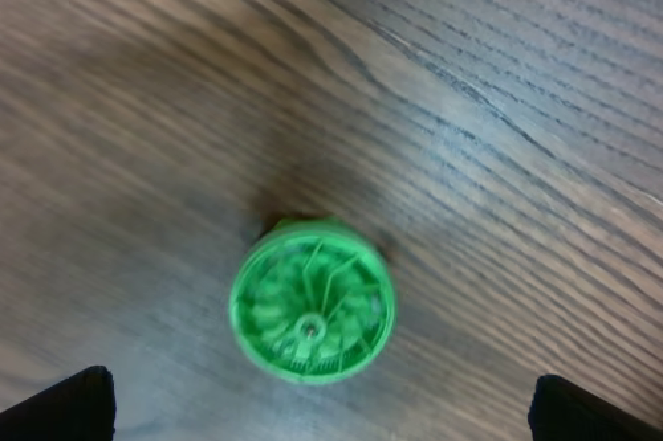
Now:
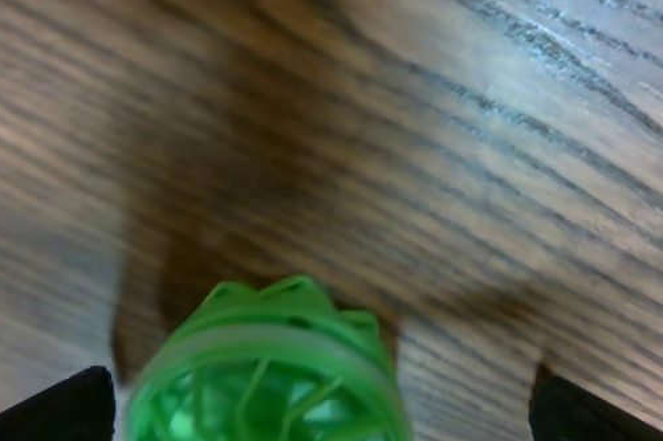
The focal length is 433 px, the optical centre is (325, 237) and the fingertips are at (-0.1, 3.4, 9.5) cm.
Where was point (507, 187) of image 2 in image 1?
[453, 169]
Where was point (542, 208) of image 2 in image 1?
[472, 182]
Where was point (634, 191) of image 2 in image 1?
[522, 174]
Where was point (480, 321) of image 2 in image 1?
[437, 251]
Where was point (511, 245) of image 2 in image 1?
[455, 203]
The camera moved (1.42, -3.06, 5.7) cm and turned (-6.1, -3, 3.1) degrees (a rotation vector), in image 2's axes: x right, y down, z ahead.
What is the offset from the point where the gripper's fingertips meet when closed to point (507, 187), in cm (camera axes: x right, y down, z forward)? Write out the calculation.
Same point in image 1: (453, 169)
Lens distortion: small
With the camera's turn undone = (453, 169) rotated by (6.1, 3, -3.1) degrees = (476, 111)
Shift in y = 111 - 187 = -76 px
Pixels from centre = 111 - 237 = -126 px
Depth = (focal length * move down - pixels from centre * move ahead) / shift = (433 * (-3.06) - (-126) * 5.7) / (-76) = (-1324.98 - (-718.2)) / (-76) = -606.78 / (-76) = 8.0 cm
Right of the camera = (x - centre x) * depth / focal length = (507 - 325) * 8.0 / 433 = 3.4 cm
Down from the camera = (y - centre y) * depth / focal length = (187 - 237) * 8.0 / 433 = -0.9 cm
Offset = (right, down, depth) - fingertips = (3.4, -0.9, 8.0) - (-0.1, 3.4, 9.5) = (3.5, -4.3, -1.5) cm
Is that point where the fingertips would close? no
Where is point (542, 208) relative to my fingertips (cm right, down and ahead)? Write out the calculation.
Same point in image 1: (472, 182)
Lens distortion: small
With the camera's turn undone = (472, 182) rotated by (6.1, 3, -3.1) degrees = (497, 124)
Shift in y = 124 - 208 = -84 px
Pixels from centre = 124 - 237 = -113 px
Depth = (focal length * move down - pixels from centre * move ahead) / shift = (433 * (-3.06) - (-113) * 5.7) / (-84) = (-1324.98 - (-644.1)) / (-84) = -680.88 / (-84) = 8.1 cm
Right of the camera = (x - centre x) * depth / focal length = (542 - 325) * 8.1 / 433 = 4.1 cm
Down from the camera = (y - centre y) * depth / focal length = (208 - 237) * 8.1 / 433 = -0.5 cm
Offset = (right, down, depth) - fingertips = (4.1, -0.5, 8.1) - (-0.1, 3.4, 9.5) = (4.2, -3.9, -1.4) cm
Is that point where the fingertips would close? no
